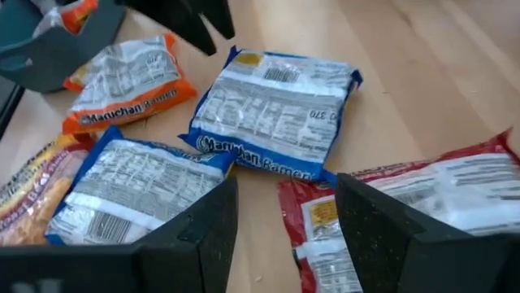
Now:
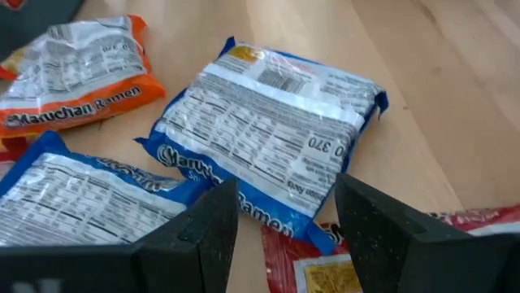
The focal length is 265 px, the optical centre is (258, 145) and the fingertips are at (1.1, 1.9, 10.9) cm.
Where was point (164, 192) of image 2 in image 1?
[204, 161]
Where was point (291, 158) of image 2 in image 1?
[299, 127]
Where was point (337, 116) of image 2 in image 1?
[327, 93]
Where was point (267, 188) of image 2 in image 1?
[286, 151]
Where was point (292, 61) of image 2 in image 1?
[287, 59]
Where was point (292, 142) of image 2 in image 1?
[297, 116]
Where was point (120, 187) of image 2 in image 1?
[172, 159]
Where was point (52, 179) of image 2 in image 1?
[123, 156]
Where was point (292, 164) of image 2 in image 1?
[300, 131]
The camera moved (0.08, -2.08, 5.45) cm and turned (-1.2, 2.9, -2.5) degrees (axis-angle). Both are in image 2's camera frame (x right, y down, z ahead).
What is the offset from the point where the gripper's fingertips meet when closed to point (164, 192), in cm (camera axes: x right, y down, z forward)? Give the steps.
Same point in image 1: (204, 161)
Lens distortion: small
Corrected for the turn = (204, 161) rotated by (1.2, -2.9, 2.5) degrees = (189, 153)
Shift in y = 153 - 192 = -39 px
Pixels from centre = 153 - 145 = 8 px
Depth = (focal length × move down - pixels from centre × move ahead) / shift = (265 × (-2.08) - 8 × 5.45) / (-39) = (-551.2 - 43.6) / (-39) = -594.8 / (-39) = 15.3 cm
Right of the camera = (x - centre x) × depth / focal length = (164 - 258) × 15.3 / 265 = -5.4 cm
Down from the camera = (y - centre y) × depth / focal length = (192 - 145) × 15.3 / 265 = 2.7 cm
From the fingertips = (right, down, depth) - fingertips = (-5.4, 2.7, 15.3) - (1.1, 1.9, 10.9) = (-6.5, 0.8, 4.4) cm
Would closing now pinch that exact spot? no
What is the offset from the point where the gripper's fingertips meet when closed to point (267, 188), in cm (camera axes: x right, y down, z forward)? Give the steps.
Same point in image 1: (286, 151)
Lens distortion: small
Corrected for the turn = (286, 151) rotated by (1.2, -2.9, 2.5) degrees = (272, 146)
Shift in y = 146 - 188 = -42 px
Pixels from centre = 146 - 145 = 1 px
Depth = (focal length × move down - pixels from centre × move ahead) / shift = (265 × (-2.08) - 1 × 5.45) / (-42) = (-551.2 - 5.45) / (-42) = -556.65 / (-42) = 13.3 cm
Right of the camera = (x - centre x) × depth / focal length = (267 - 258) × 13.3 / 265 = 0.5 cm
Down from the camera = (y - centre y) × depth / focal length = (188 - 145) × 13.3 / 265 = 2.2 cm
From the fingertips = (right, down, depth) - fingertips = (0.5, 2.2, 13.3) - (1.1, 1.9, 10.9) = (-0.6, 0.3, 2.4) cm
Would closing now pinch that exact spot? no
